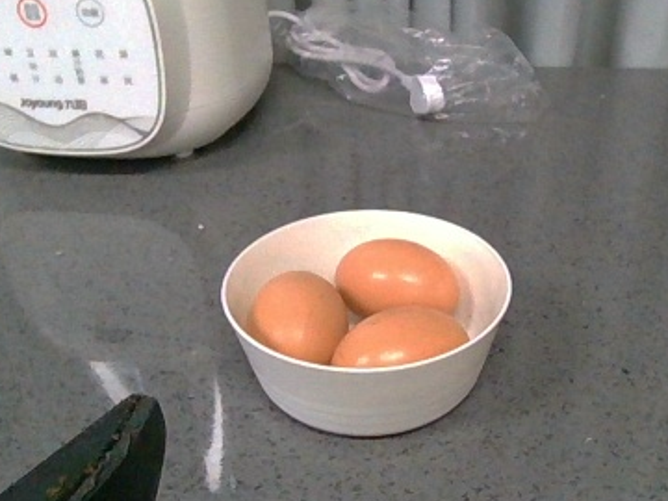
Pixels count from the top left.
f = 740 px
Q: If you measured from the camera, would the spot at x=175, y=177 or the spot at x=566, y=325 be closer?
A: spot at x=566, y=325
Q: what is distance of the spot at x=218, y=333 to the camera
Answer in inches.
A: 14.1
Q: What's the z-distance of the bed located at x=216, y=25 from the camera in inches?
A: can't see any bed
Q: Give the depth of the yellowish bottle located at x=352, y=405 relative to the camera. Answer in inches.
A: not in view
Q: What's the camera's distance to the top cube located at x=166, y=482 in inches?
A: not in this picture
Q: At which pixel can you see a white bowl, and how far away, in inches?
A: x=353, y=394, 10.7 inches
